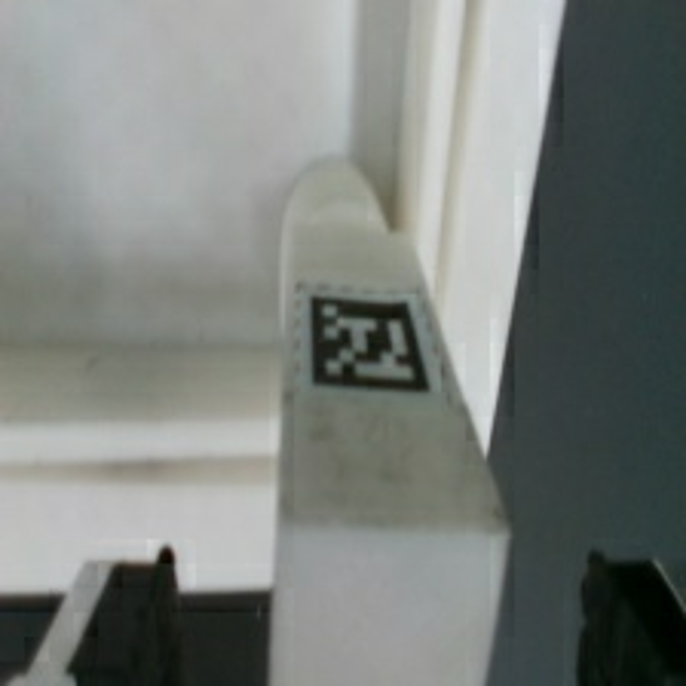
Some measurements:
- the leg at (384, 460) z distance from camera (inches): 2.9
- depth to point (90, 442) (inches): 5.2
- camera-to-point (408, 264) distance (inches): 4.3
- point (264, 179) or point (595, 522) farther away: point (595, 522)
